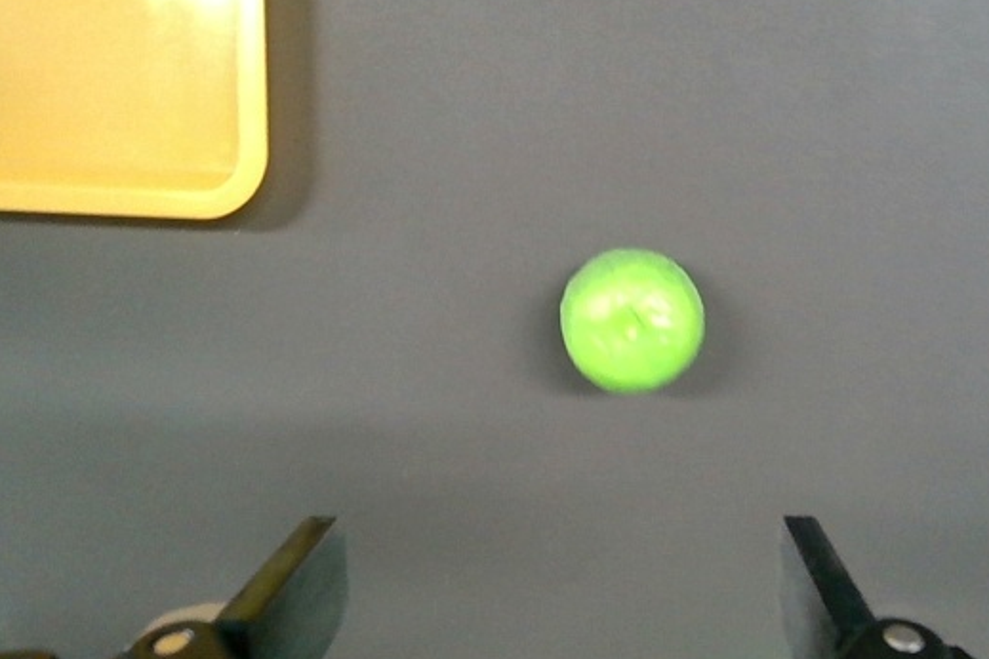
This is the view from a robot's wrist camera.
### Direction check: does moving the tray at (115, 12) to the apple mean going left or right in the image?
Right

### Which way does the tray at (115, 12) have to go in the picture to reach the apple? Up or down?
Down

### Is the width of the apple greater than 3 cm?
Yep

